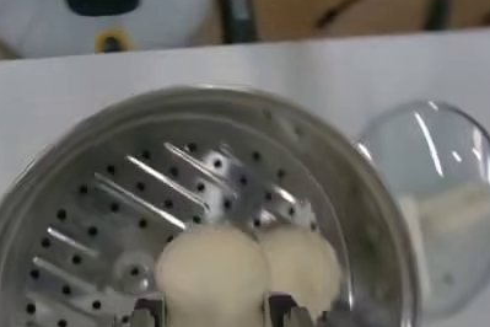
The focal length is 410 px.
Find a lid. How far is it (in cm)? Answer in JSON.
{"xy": [431, 151], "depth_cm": 53.9}
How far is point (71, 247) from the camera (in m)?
0.287
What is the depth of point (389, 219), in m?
0.272
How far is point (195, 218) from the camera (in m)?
0.309
